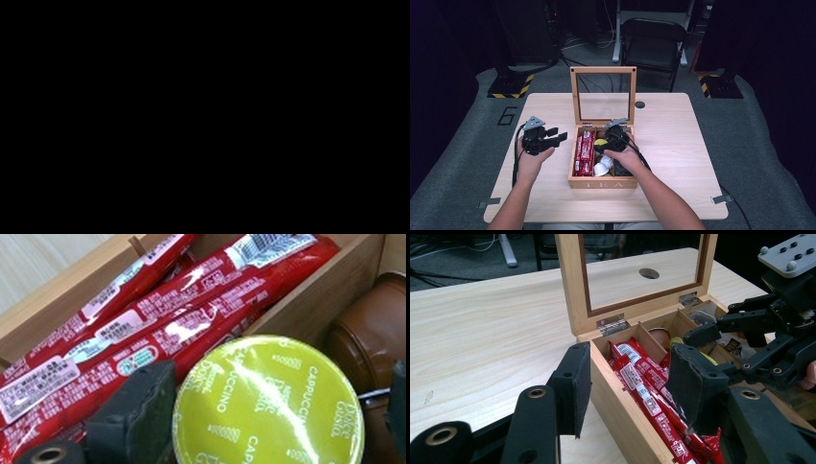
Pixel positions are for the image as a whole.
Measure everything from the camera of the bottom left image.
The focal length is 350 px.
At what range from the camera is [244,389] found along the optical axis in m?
0.098

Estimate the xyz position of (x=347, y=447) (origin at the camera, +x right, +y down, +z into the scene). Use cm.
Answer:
(3.9, 2.7, 8.9)

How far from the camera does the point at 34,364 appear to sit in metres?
0.134

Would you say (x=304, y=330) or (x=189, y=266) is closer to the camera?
(x=304, y=330)

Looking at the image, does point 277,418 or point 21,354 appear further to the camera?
point 21,354

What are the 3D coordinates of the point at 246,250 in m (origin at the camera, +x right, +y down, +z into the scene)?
(0.018, -0.040, 0.143)

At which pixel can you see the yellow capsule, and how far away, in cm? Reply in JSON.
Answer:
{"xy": [271, 431], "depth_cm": 9.2}

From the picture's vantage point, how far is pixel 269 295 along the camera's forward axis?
0.127 m

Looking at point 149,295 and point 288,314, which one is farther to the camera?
point 149,295

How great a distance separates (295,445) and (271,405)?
0.49 inches

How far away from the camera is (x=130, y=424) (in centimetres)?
6.5

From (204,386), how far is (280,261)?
0.065 m

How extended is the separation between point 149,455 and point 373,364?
0.083m

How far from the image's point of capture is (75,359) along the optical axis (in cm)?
11.9

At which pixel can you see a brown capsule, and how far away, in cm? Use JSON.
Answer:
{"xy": [395, 327], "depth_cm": 11.3}

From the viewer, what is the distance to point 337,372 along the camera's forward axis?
0.098 metres

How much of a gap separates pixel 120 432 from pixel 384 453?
7.9 cm

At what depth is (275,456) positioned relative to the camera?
0.089 meters

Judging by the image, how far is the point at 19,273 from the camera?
284 mm
